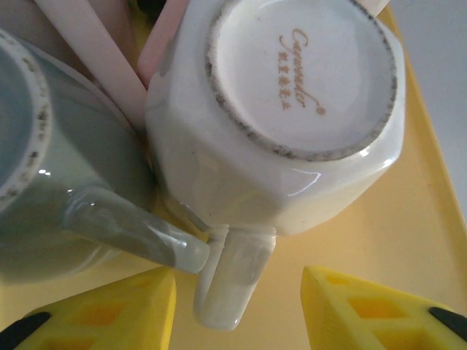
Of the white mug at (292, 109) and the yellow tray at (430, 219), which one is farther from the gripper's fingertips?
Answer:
the yellow tray
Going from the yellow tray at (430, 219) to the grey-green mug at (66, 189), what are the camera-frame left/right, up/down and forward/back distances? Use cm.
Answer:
left by 16.9 centimeters; up by 2.6 centimeters; back by 12.1 centimeters
